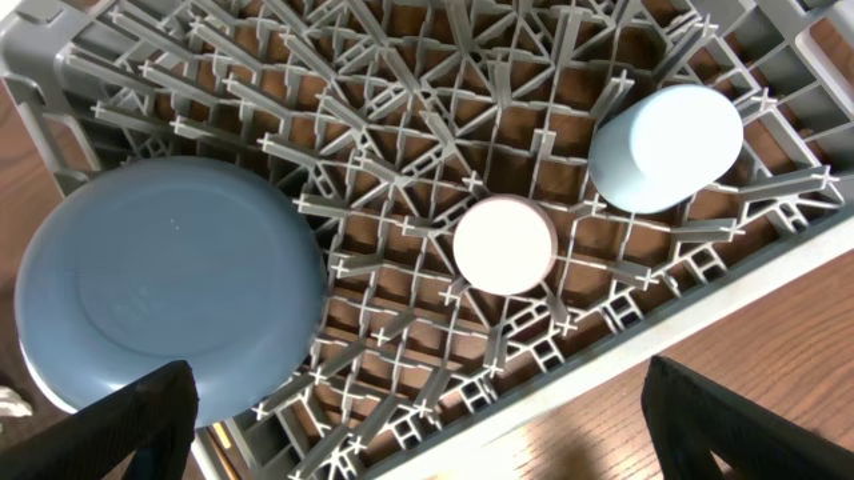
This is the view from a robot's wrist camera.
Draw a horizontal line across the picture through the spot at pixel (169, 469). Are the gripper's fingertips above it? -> yes
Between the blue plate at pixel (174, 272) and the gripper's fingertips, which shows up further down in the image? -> the gripper's fingertips
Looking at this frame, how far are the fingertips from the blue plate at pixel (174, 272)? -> about 252 mm
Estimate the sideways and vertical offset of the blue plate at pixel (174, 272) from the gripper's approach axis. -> left by 166 mm and down by 68 mm
